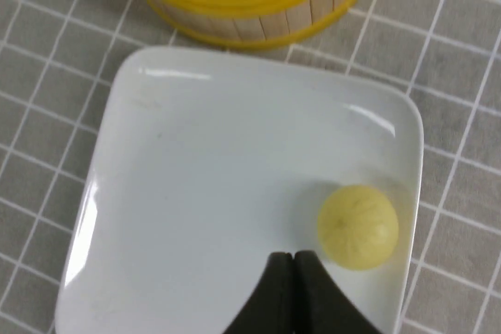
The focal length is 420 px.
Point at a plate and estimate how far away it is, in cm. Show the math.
Pixel: (238, 135)
Edges: (85, 186), (414, 229)
Size in the image = sqrt((414 - 85)**2 + (229 - 186)**2) = 332 px
Real size ~ 24.8 cm
Depth = focal length * real size / size in the image = 420 * 24.8 / 332 = 31.4 cm
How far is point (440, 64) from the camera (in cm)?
32.8
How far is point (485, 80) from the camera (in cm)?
32.1
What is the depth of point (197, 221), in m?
0.33
